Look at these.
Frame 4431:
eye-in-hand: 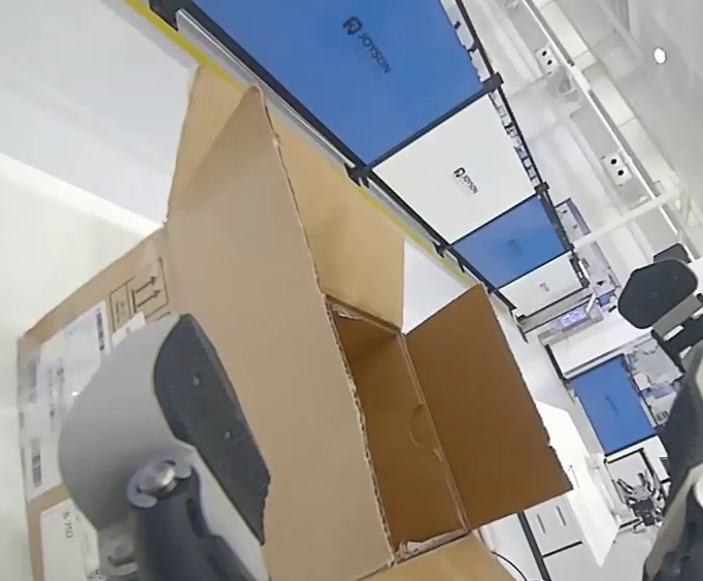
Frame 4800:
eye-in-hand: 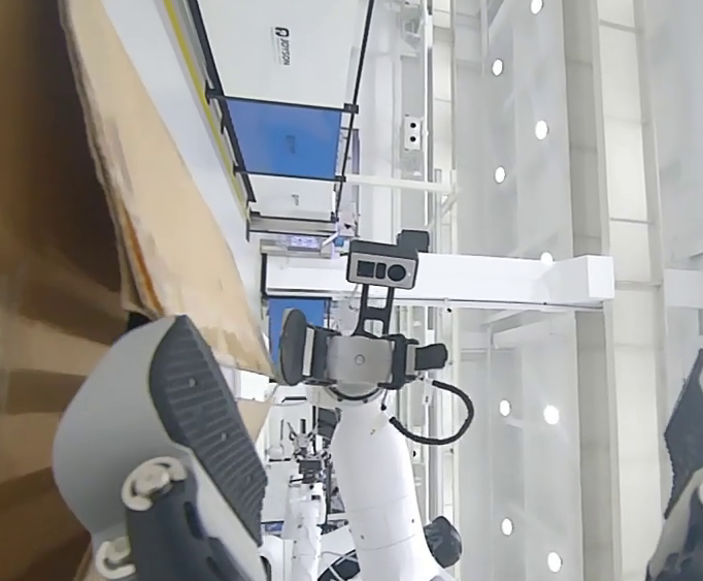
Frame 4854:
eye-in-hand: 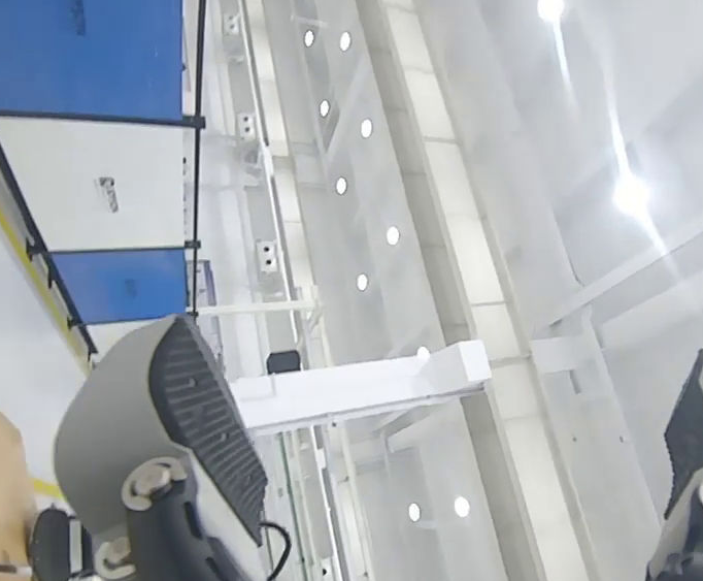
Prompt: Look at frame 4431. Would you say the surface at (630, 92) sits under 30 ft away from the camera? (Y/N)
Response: Y

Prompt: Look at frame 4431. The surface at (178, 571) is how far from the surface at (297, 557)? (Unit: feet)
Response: They're about 0.4 ft apart.

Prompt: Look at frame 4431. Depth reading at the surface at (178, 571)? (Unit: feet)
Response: The surface at (178, 571) sits about 0.2 ft away.

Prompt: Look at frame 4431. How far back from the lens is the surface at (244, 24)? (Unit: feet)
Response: The surface at (244, 24) sits about 8.1 ft away.

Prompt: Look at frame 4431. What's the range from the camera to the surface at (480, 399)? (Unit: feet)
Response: 1.6 ft, roughly.

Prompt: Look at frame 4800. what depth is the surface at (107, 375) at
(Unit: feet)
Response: 0.3 ft or so.

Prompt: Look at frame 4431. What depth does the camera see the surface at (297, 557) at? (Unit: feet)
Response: Roughly 0.6 ft from the viewpoint.

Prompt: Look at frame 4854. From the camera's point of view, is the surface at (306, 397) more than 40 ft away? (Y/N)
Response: N

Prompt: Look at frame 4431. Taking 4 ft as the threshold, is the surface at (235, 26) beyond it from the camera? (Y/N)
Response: Y

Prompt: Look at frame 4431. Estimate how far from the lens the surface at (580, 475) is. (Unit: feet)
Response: That's 5.9 ft.

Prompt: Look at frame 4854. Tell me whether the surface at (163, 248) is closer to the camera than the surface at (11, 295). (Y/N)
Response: N

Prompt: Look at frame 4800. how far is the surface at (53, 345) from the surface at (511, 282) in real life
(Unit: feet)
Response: Somewhere around 18.4 ft.

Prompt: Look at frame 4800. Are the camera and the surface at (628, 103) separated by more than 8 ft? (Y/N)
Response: Y

